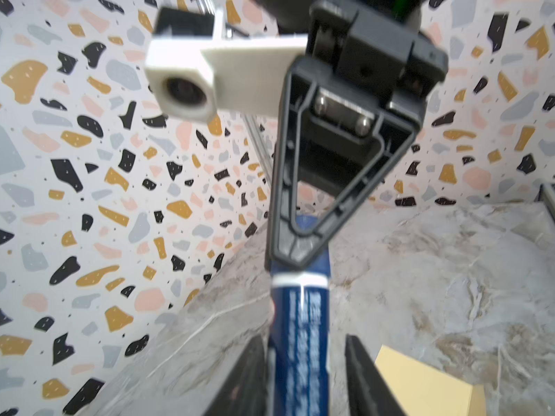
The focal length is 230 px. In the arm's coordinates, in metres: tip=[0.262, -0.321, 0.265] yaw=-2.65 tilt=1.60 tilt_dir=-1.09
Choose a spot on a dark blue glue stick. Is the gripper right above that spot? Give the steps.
Dark blue glue stick: at (300, 324)
Where the gripper would land: (304, 354)
Offset right in the image ≈ 0.004 m
Offset up in the image ≈ -0.001 m
Image right, in the arm's axes = (cos(yaw), sin(yaw)) = (cos(-2.65), sin(-2.65)) = (-0.882, -0.472)
Image up, in the arm's axes = (-sin(yaw), cos(yaw)) = (0.472, -0.882)
Move = offset right * image right + offset up * image up = 0.004 * (-0.882, -0.472) + (-0.001) * (0.472, -0.882) = (-0.004, -0.001) m
Target = tip + move = (0.262, -0.321) + (-0.004, -0.001) = (0.258, -0.322) m
Distance to move = sqrt((-0.004)^2 + (-0.001)^2) = 0.004 m
Lined up (within 0.02 m)? 0.004 < 0.02, so yes
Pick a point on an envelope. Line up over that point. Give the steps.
Envelope: at (425, 381)
Where the gripper would land: (304, 354)
Offset right in the image ≈ 0.078 m
Offset up in the image ≈ 0.117 m (measured in the arm's xy plane; from this camera angle, the point appears below the landing spot)
Image right, in the arm's axes = (cos(yaw), sin(yaw)) = (cos(-2.65), sin(-2.65)) = (-0.882, -0.472)
Image up, in the arm's axes = (-sin(yaw), cos(yaw)) = (0.472, -0.882)
Move = offset right * image right + offset up * image up = 0.078 * (-0.882, -0.472) + 0.117 * (0.472, -0.882) = (-0.014, -0.140) m
Target = tip + move = (0.262, -0.321) + (-0.014, -0.140) = (0.248, -0.461) m
Distance to move = sqrt((-0.014)^2 + (-0.140)^2) = 0.141 m
Lined up before moving (within 0.02 m)? 0.141 >= 0.02, so no
